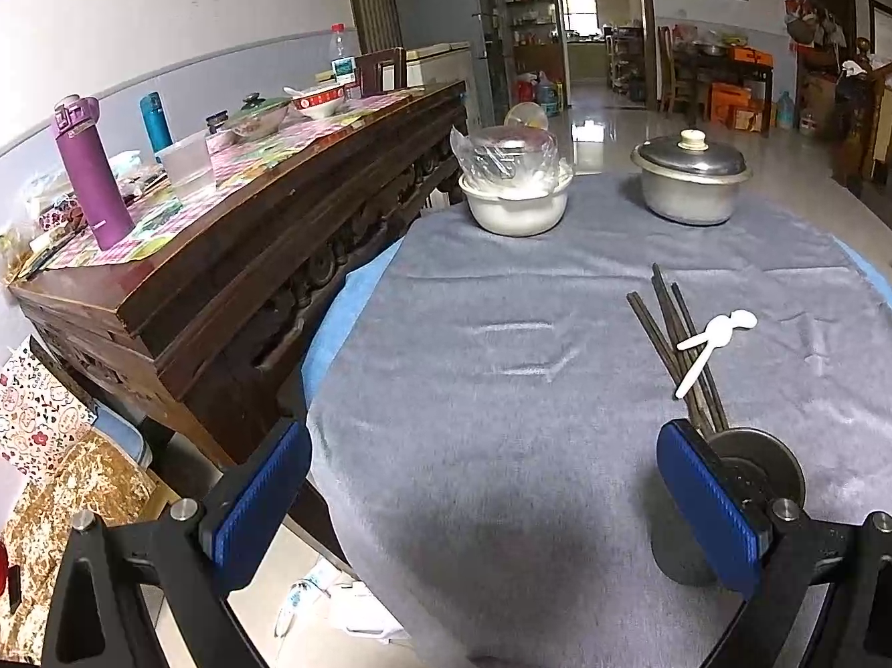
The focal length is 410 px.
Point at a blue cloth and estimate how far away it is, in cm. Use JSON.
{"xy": [360, 284], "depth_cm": 56.4}
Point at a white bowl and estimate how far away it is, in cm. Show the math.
Location: (508, 218)
Edges: (469, 206), (566, 205)
Size in pixels = √((566 - 469)² + (206 - 205)²) = 97 px
True size ≈ 15.0 cm
Distance = focal length × true size / size in pixels = 410 × 15.0 / 97 = 63.4 cm
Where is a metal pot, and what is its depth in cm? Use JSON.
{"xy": [690, 178], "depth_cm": 54.4}
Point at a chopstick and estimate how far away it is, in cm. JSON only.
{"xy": [713, 402], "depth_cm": 33.9}
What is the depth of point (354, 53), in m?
2.116
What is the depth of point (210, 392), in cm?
34.2
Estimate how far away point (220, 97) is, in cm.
123.5
